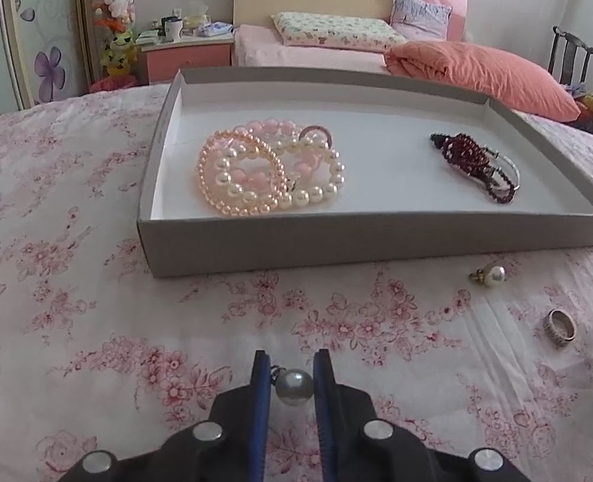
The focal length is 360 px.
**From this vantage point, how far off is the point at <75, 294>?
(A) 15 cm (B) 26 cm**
A

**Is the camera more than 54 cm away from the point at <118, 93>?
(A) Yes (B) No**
B

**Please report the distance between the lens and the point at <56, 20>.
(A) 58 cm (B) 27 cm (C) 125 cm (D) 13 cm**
C

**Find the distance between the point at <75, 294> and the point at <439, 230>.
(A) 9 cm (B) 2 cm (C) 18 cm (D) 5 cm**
C

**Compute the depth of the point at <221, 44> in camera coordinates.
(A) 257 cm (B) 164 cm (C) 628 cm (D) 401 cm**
B

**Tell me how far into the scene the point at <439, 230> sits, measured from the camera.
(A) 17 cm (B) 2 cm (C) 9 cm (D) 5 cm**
A

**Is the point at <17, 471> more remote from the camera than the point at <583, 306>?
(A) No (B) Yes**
A

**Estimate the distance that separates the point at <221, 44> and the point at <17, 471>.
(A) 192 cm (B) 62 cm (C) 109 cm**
A

